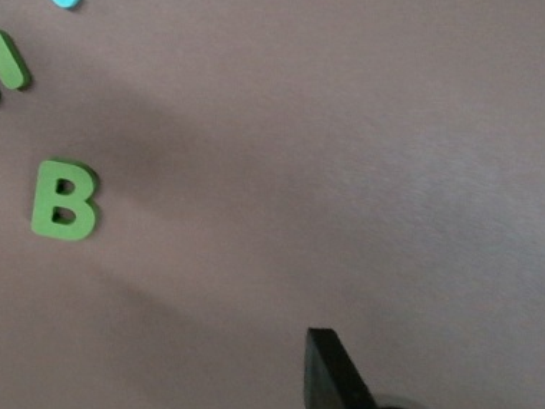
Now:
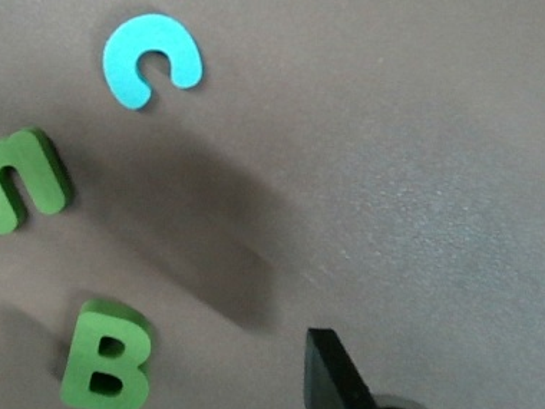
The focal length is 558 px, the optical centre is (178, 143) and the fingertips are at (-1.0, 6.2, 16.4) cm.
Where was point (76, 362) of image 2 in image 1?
[41, 199]
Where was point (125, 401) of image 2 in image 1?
[78, 227]
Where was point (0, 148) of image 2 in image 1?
out of view
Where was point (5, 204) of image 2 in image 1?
out of view
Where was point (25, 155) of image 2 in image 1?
out of view
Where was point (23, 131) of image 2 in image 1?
out of view
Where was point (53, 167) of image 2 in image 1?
[14, 55]
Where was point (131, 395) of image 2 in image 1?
[82, 223]
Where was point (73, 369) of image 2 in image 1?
[39, 205]
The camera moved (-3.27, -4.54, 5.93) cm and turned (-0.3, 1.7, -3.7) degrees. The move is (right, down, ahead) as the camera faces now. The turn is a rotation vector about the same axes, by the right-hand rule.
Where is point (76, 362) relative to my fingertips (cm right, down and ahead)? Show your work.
Same point in image 1: (41, 199)
Lens distortion: small
Corrected for the turn = (41, 199) rotated by (0.3, -1.7, 3.7) degrees = (20, 187)
Parallax in y = 187 - 362 = -175 px
Pixels from centre = 187 - 143 = 44 px
Depth = (focal length * move down - pixels from centre * move ahead) / parallax = (558 * (-4.54) - 44 * 5.93) / (-175) = (-2533.32 - 260.92) / (-175) = -2794.24 / (-175) = 16.0 cm
Right of the camera = (x - centre x) * depth / focal length = (76 - 178) * 16.0 / 558 = -2.9 cm
Down from the camera = (y - centre y) * depth / focal length = (362 - 143) * 16.0 / 558 = 6.3 cm
From the fingertips = (right, down, depth) - fingertips = (-2.9, 6.3, 16.0) - (-1.0, 6.2, 16.4) = (-1.9, 0.1, -0.4) cm
Between the fingers? yes
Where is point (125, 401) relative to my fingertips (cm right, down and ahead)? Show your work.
Same point in image 1: (78, 227)
Lens distortion: small
Corrected for the turn = (78, 227) rotated by (0.3, -1.7, 3.7) degrees = (56, 217)
Parallax in y = 217 - 401 = -184 px
Pixels from centre = 217 - 143 = 74 px
Depth = (focal length * move down - pixels from centre * move ahead) / parallax = (558 * (-4.54) - 74 * 5.93) / (-184) = (-2533.32 - 438.82) / (-184) = -2972.14 / (-184) = 16.2 cm
Right of the camera = (x - centre x) * depth / focal length = (125 - 178) * 16.2 / 558 = -1.5 cm
Down from the camera = (y - centre y) * depth / focal length = (401 - 143) * 16.2 / 558 = 7.5 cm
From the fingertips = (right, down, depth) - fingertips = (-1.5, 7.5, 16.2) - (-1.0, 6.2, 16.4) = (-0.5, 1.3, -0.2) cm
Between the fingers? maybe
